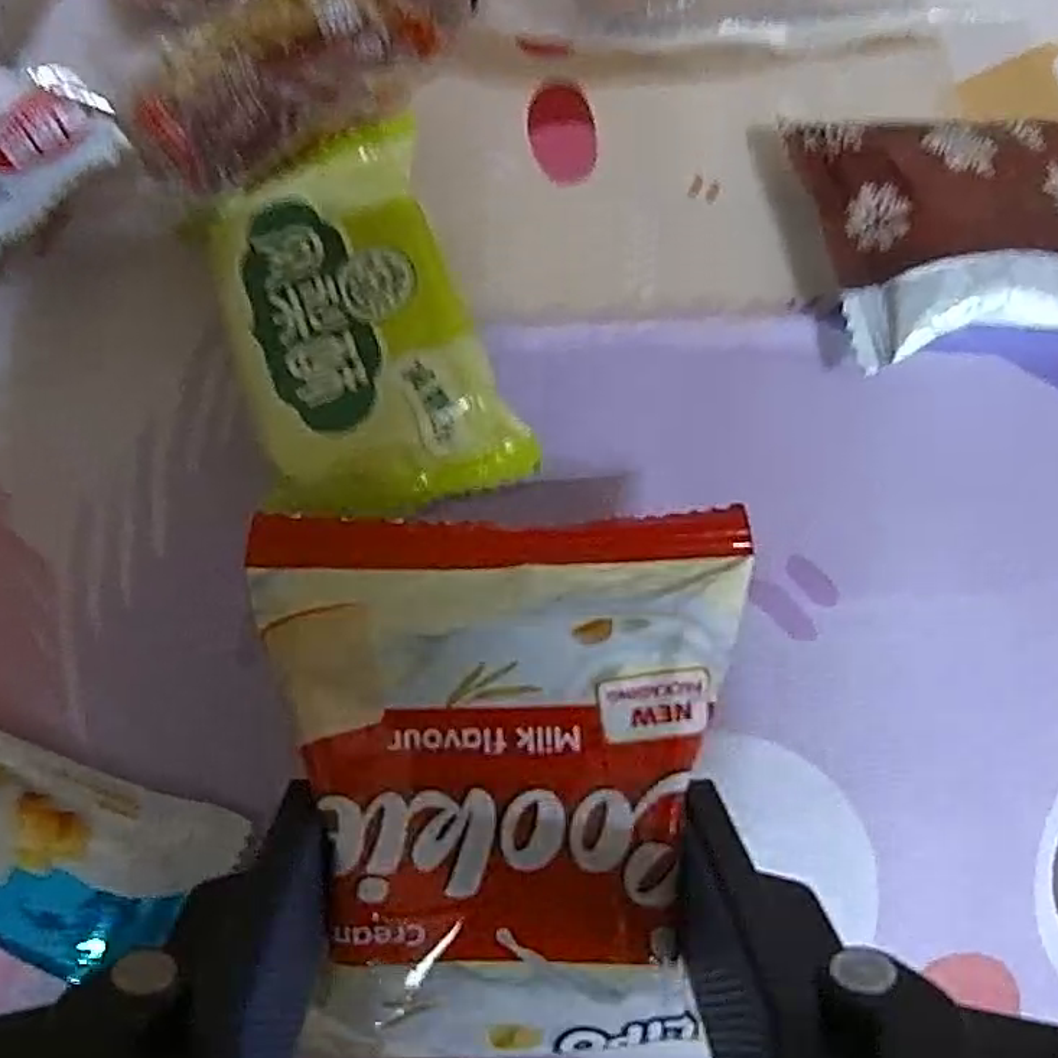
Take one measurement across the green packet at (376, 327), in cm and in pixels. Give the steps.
Actual span ≈ 3.9 cm
Edges: (241, 381), (460, 295)
Apparent span = √((460 - 241)² + (381 - 295)²) = 235 px
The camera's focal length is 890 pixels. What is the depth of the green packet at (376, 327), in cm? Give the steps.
Depth = focal length × actual span / apparent span = 890 × 3.9 / 235 = 14.8 cm
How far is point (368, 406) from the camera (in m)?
0.14
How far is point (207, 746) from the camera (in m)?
0.15
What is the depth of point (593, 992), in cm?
10.6
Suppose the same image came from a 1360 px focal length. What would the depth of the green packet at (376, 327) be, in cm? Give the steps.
Depth = focal length × actual span / apparent span = 1360 × 3.9 / 235 = 22.6 cm
